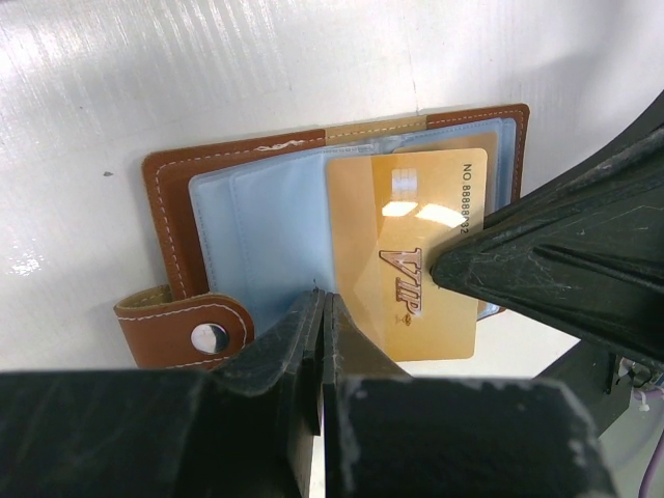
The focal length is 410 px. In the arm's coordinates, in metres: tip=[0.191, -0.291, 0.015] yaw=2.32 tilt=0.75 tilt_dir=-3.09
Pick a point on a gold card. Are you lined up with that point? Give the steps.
Gold card: pixel (399, 249)
Spot straight below the gripper: (315, 290)
Gap right in the image ≈ 0.026 m
Gap up in the image ≈ 0.017 m
Image right, in the arm's axes = (cos(yaw), sin(yaw)) = (cos(2.32), sin(2.32)) = (-0.681, 0.732)
Image up, in the arm's axes = (-sin(yaw), cos(yaw)) = (-0.732, -0.681)
Move = gap right * image right + gap up * image up = 0.026 * (-0.681, 0.732) + 0.017 * (-0.732, -0.681) = (-0.030, 0.007) m
New position = tip + move = (0.191, -0.291) + (-0.030, 0.007) = (0.161, -0.284) m
Distance to move = sqrt((-0.030)^2 + 0.007^2) = 0.031 m
Lined up (within 0.02 m)? 0.031 >= 0.02, so no
